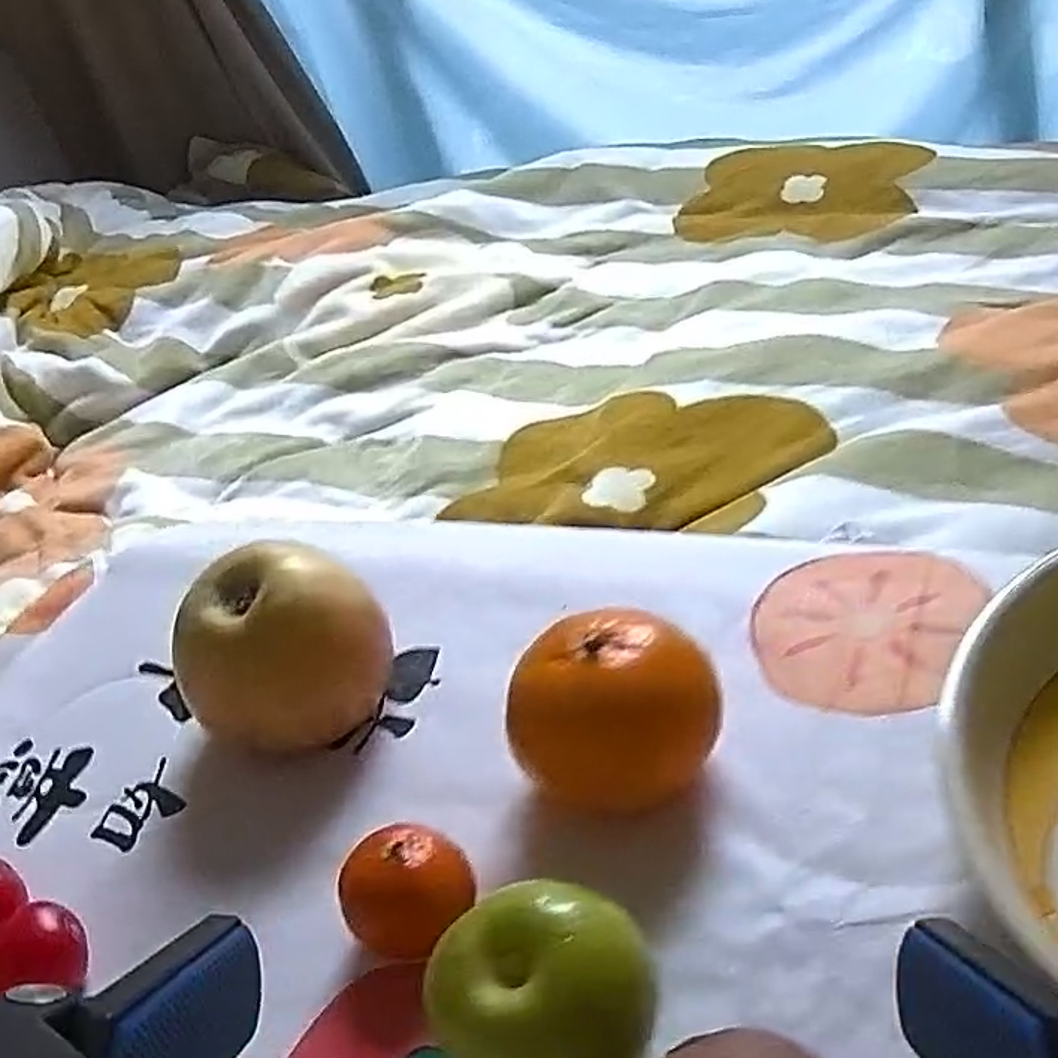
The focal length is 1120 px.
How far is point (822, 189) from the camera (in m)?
1.092
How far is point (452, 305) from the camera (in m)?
1.052
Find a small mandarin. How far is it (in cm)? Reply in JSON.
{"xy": [408, 889], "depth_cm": 28.2}
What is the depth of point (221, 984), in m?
0.119
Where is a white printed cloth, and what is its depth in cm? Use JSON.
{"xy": [797, 857], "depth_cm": 29.3}
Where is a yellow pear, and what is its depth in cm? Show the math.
Position in the image: (281, 643)
Endpoints: (171, 648), (393, 648)
Size in the image = 393 - 171 = 222 px
True size ≈ 7.2 cm
Distance = focal length * true size / size in the image = 1120 * 7.2 / 222 = 36.3 cm
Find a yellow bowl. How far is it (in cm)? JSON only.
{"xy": [991, 707], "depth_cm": 28.9}
